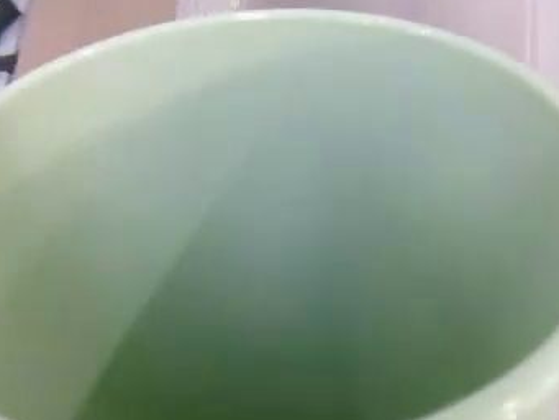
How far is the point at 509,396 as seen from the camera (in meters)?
0.045

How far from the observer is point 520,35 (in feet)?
1.199

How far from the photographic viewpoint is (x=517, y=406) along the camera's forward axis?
45 millimetres

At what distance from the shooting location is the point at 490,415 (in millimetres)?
44

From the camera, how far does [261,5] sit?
38.1 cm
